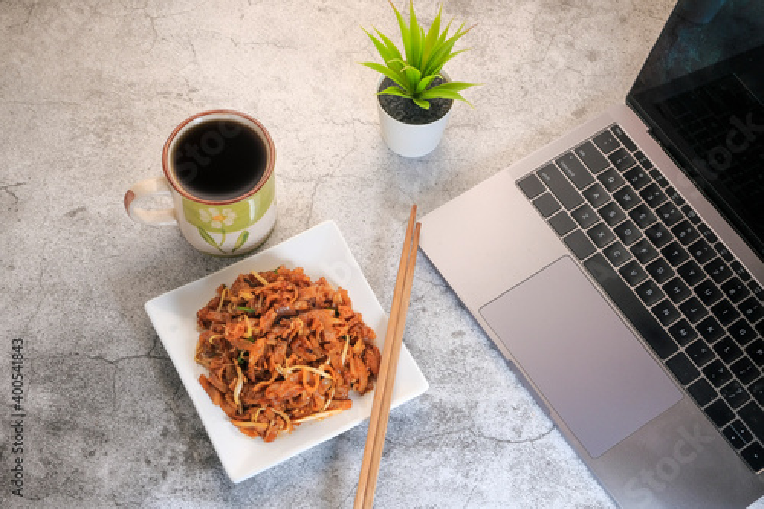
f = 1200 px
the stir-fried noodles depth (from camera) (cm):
84.5
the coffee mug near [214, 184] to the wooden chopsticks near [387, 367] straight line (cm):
18.0
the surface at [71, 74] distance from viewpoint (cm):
97.8
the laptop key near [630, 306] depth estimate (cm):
89.7
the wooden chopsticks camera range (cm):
85.1
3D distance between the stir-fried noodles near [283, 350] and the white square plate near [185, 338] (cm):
7.7
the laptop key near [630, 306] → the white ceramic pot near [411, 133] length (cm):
21.2
